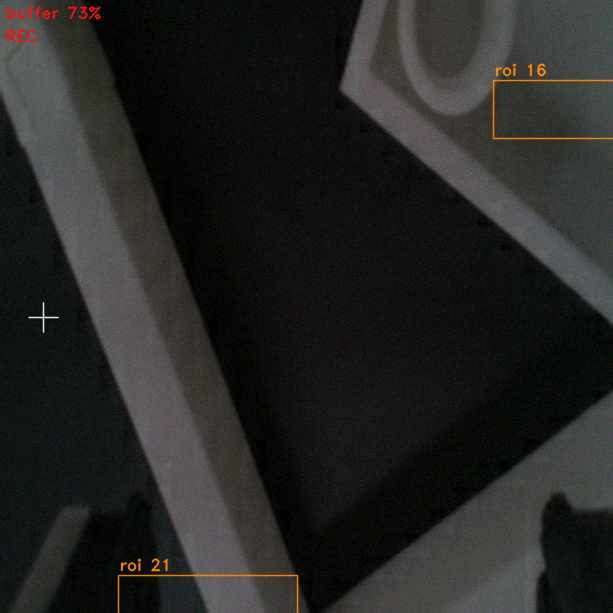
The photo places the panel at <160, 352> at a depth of 16.7 centimeters.
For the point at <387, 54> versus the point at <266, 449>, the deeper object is the point at <266, 449>.
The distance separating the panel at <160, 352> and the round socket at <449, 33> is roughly 11.9 centimeters.
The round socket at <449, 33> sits 16.0 centimeters from the camera.
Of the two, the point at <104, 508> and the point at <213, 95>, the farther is the point at <104, 508>.
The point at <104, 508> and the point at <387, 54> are 16.3 centimeters apart.
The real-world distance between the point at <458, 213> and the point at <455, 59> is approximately 3.1 centimeters.
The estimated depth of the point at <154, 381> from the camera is 16.9 centimeters.
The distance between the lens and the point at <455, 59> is 16.1 centimeters.
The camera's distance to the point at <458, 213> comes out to 17.0 centimeters.
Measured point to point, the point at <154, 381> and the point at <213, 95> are 6.3 centimeters apart.
